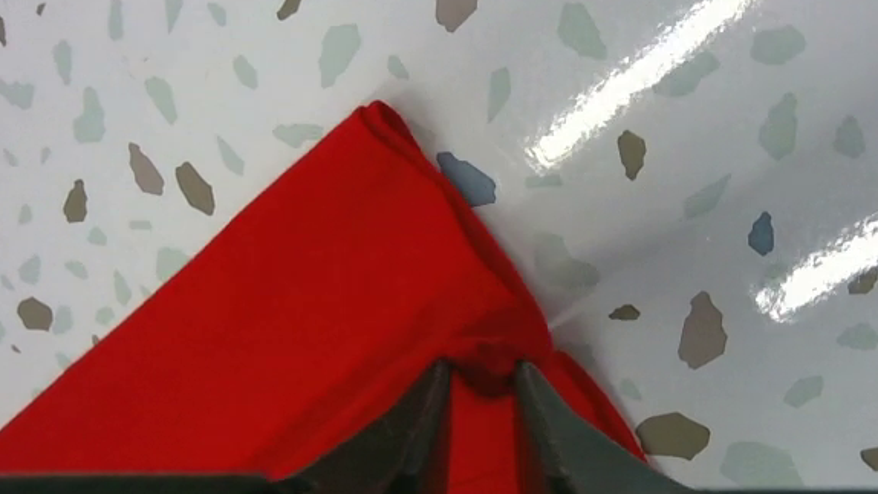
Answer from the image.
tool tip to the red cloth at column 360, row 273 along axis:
0.05 m
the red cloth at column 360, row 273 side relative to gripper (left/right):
Left
